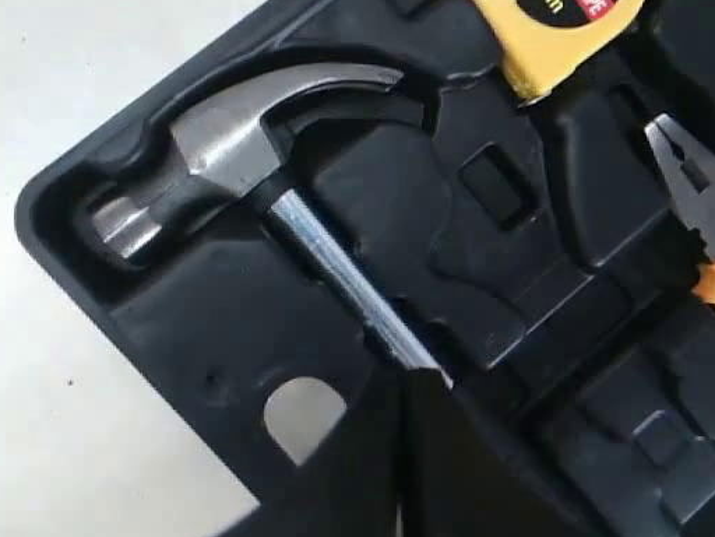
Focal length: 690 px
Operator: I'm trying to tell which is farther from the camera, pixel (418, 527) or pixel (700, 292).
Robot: Pixel (700, 292)
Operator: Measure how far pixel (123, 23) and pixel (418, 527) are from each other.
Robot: About 7.4 inches
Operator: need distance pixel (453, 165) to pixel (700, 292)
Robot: About 3.8 inches
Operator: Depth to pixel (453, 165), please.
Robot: About 8.7 inches
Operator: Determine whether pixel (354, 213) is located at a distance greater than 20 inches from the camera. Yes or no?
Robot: No
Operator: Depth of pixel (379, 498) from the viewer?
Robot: About 3.0 inches
